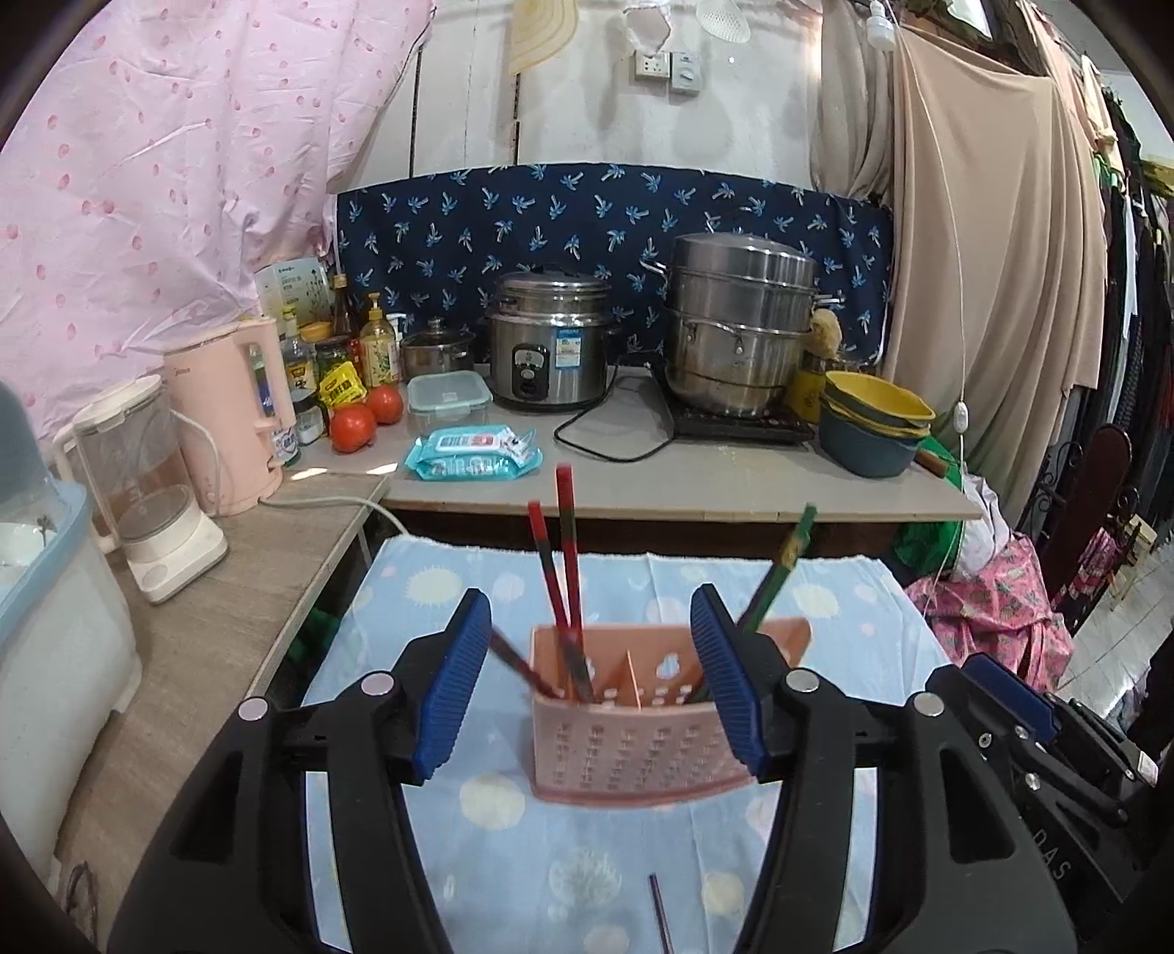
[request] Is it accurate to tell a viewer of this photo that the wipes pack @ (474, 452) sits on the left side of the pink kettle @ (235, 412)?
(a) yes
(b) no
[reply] b
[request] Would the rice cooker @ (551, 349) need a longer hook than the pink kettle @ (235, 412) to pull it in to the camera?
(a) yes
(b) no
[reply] a
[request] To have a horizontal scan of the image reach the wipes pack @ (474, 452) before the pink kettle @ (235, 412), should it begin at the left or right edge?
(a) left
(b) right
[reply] b
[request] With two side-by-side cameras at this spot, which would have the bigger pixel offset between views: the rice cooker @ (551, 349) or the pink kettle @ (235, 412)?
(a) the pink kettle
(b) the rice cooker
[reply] a
